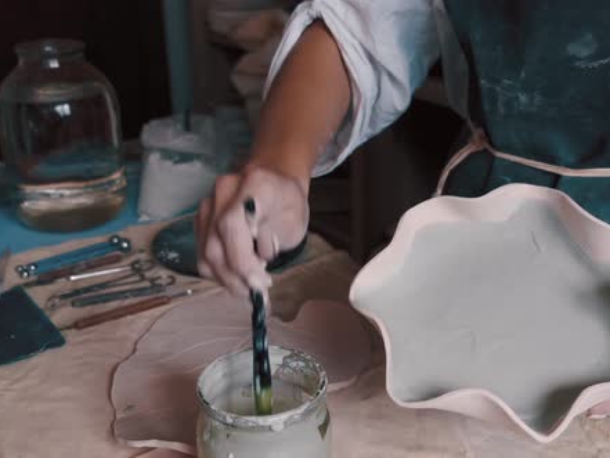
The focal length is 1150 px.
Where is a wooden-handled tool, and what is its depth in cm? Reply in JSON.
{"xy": [126, 310], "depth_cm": 121.6}
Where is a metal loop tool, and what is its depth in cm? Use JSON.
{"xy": [114, 284], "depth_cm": 128.2}
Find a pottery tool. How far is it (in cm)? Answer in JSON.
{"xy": [260, 339], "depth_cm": 94.2}
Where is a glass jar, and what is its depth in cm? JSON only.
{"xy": [61, 139], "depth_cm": 152.8}
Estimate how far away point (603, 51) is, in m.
1.126
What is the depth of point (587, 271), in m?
1.062
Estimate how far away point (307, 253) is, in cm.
134.6
